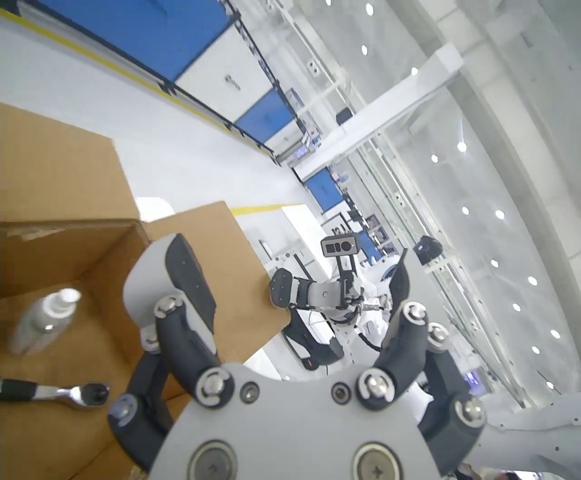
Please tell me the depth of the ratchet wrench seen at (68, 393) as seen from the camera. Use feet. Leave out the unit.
0.7

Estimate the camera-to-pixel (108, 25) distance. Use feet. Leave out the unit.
5.1

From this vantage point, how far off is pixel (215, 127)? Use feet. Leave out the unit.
10.7

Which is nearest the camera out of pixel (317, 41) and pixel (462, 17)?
pixel (462, 17)

